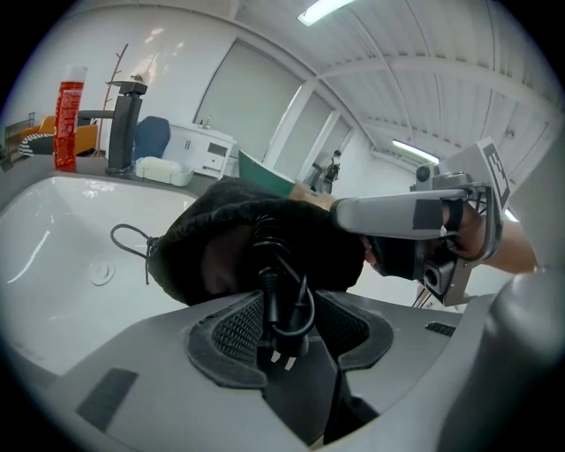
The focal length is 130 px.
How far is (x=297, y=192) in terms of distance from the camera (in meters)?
2.750

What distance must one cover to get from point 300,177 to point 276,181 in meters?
1.197

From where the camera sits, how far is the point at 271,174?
7.489 feet

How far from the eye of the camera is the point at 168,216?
0.618ft

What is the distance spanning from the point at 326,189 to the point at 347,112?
216.8 centimetres

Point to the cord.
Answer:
(269, 290)

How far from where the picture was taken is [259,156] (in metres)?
2.729

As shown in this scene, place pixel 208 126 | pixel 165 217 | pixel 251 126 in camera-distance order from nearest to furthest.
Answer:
pixel 165 217 < pixel 208 126 < pixel 251 126

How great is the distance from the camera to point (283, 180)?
2.520 metres

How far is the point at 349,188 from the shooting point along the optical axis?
4271 mm

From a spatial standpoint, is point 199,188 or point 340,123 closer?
point 199,188

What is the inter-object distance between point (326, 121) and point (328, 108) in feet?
1.143

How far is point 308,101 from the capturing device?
92.46 inches

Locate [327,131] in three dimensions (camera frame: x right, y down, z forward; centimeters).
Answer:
(103.0, -237.8, 289.7)

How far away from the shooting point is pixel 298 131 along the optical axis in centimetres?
271.0

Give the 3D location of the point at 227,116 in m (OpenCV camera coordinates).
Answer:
(-1.102, -2.016, 1.944)

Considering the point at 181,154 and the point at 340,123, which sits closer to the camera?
the point at 181,154

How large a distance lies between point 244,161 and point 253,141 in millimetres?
784
